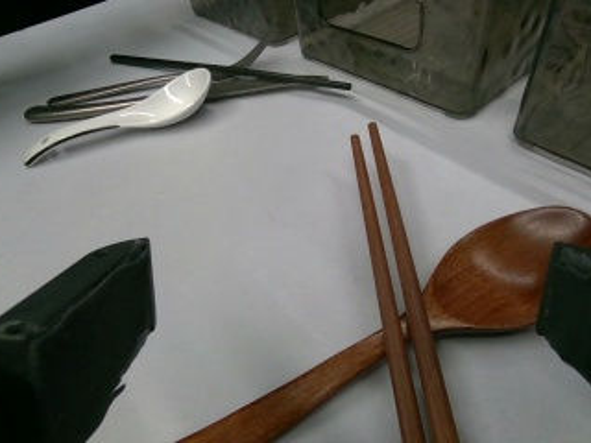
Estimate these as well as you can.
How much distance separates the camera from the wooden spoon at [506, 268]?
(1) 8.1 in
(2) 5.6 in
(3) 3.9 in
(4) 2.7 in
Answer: (2) 5.6 in
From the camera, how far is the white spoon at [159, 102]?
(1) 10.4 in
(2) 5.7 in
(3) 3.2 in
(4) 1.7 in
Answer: (1) 10.4 in
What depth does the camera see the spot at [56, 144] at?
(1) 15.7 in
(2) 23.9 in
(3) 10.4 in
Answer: (3) 10.4 in
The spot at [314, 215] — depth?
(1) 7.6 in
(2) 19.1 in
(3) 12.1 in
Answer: (1) 7.6 in
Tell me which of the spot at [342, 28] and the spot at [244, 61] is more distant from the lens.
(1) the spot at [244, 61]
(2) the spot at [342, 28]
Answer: (1) the spot at [244, 61]
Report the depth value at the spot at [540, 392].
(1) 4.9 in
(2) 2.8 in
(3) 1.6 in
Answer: (1) 4.9 in
